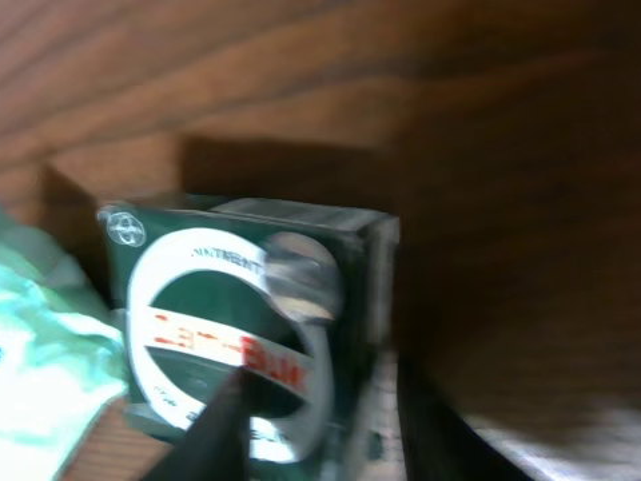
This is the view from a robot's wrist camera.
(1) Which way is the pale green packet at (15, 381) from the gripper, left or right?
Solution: left
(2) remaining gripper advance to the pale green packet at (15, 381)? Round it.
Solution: approximately 2 cm
